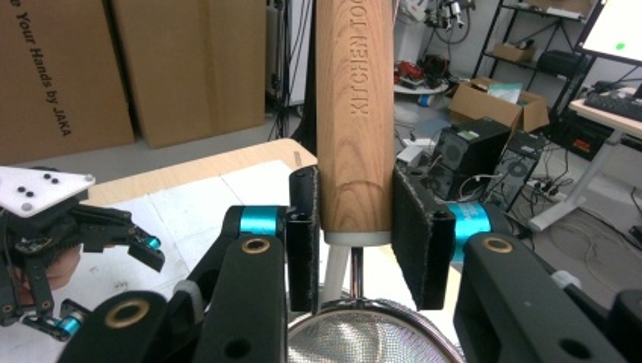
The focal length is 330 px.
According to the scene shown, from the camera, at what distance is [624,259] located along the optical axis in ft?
5.091

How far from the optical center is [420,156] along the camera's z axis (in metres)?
1.955

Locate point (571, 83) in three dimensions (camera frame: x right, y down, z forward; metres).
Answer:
(1.930, -0.748, 2.510)

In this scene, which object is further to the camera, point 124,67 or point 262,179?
point 124,67

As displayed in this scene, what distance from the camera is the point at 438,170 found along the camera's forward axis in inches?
69.03

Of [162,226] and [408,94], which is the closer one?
[162,226]

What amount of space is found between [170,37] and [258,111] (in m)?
0.691

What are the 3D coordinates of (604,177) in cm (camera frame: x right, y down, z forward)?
(190.2, -2.3, 218.4)

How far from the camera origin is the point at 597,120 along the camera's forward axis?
4.059ft

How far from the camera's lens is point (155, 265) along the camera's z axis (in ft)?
1.081

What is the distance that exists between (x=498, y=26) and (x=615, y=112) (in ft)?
6.638

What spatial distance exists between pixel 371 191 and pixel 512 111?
2.630m

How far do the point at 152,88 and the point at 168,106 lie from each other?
12.7 cm

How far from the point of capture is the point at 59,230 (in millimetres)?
290

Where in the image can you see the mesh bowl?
(364, 338)

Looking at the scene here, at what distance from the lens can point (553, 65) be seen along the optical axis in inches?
99.95

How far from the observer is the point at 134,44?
153.1 cm

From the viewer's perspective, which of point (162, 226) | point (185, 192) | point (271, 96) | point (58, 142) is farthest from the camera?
point (271, 96)
